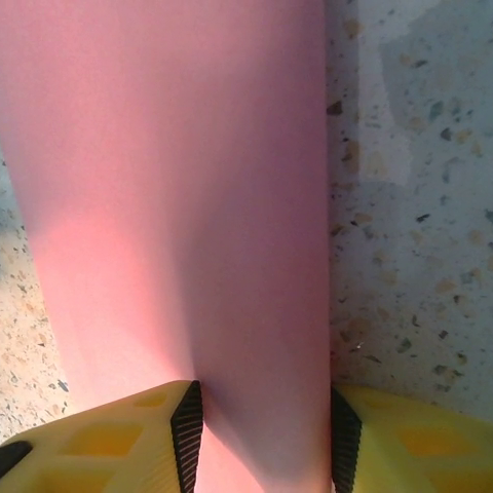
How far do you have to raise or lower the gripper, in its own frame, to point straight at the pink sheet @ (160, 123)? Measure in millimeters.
up 60 millimeters
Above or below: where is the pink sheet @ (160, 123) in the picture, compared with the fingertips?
above
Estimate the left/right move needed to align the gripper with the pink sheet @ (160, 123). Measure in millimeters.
left 21 millimeters
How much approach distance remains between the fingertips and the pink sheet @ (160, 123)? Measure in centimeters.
~1.4 centimeters
